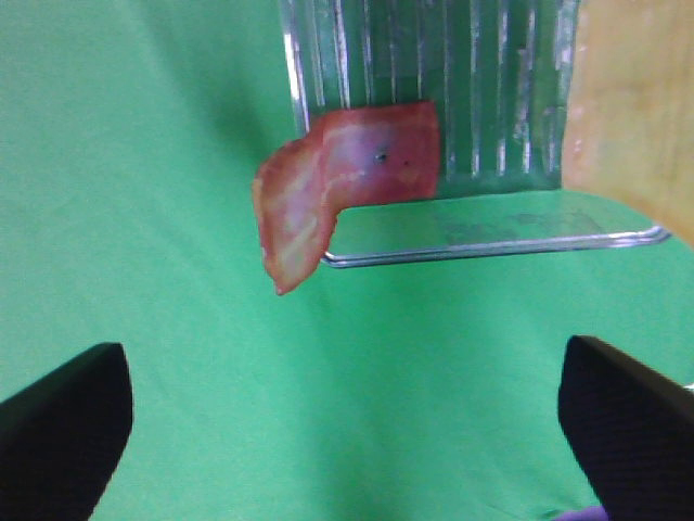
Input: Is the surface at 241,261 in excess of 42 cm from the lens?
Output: no
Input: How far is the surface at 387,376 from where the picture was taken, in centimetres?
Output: 27.8 cm
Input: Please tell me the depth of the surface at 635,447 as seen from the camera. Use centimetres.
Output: 9.5 cm
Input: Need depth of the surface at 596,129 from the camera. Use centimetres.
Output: 21.7 cm
